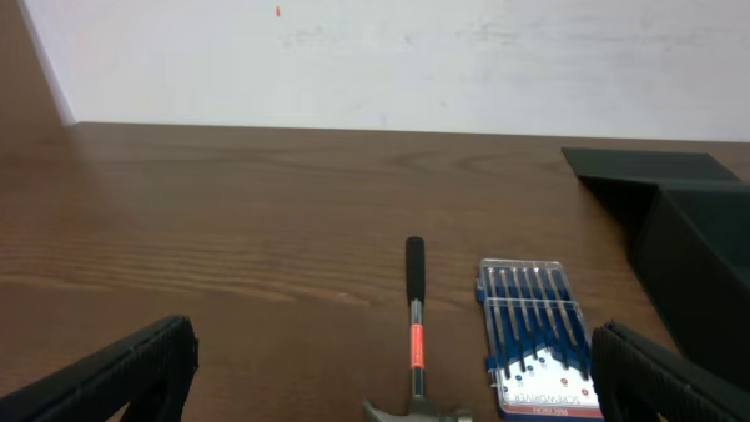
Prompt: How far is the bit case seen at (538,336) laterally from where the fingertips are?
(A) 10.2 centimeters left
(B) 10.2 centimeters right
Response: (B)

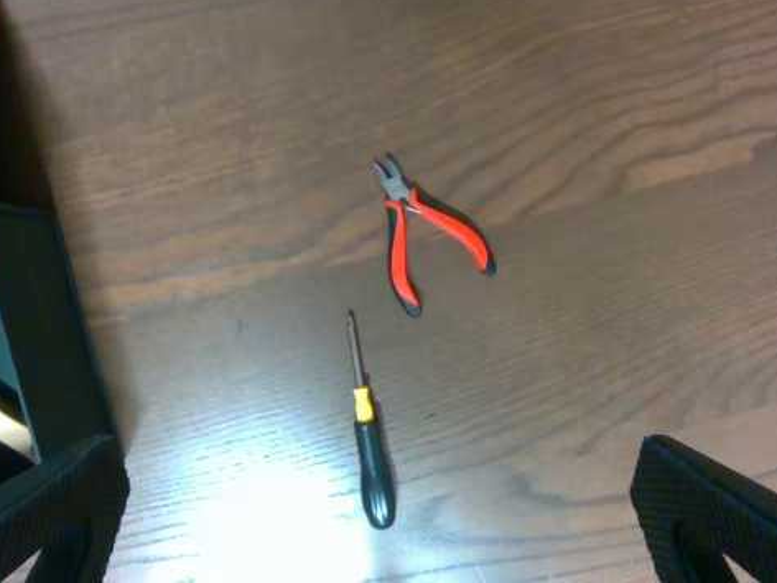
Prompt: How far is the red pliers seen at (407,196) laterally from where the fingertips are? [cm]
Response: 2.0 centimeters right

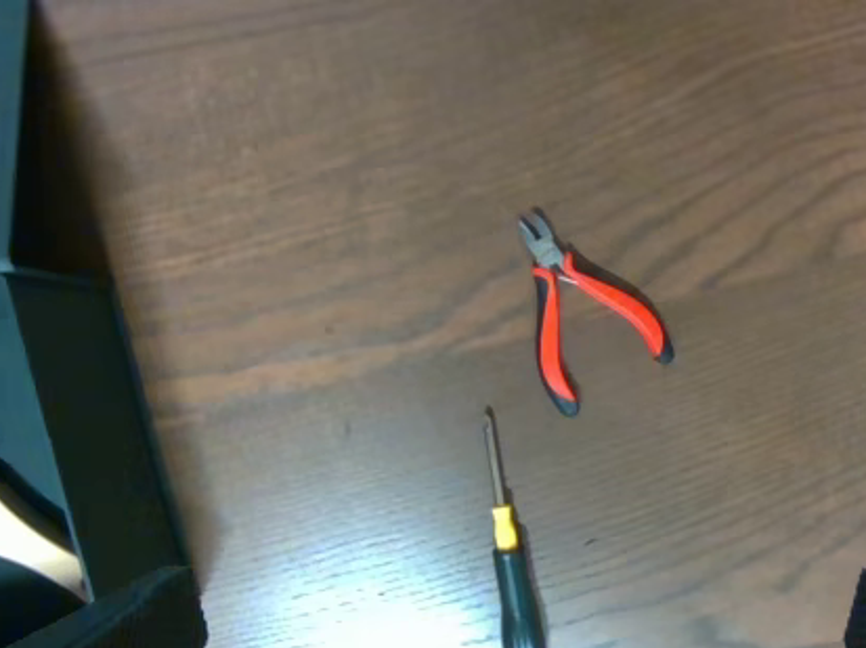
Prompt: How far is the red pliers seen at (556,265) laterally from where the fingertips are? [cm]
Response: 1.8 centimeters right

